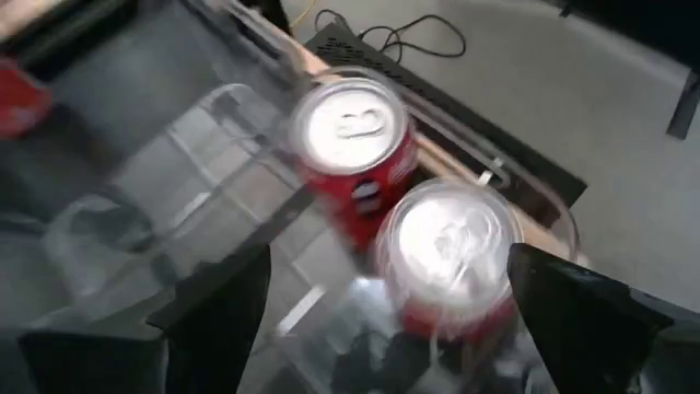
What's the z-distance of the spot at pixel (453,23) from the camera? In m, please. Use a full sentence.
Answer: From the lens, the spot at pixel (453,23) is about 1.49 m away.
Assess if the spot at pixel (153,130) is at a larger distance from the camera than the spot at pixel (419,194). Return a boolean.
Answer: true
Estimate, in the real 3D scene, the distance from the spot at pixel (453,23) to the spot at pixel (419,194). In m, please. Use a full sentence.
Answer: The distance of the spot at pixel (453,23) from the spot at pixel (419,194) is about 1.58 m.
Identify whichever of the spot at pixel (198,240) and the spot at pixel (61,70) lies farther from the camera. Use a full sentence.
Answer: Of the spot at pixel (198,240) and the spot at pixel (61,70), the one farther from the camera is the spot at pixel (61,70).
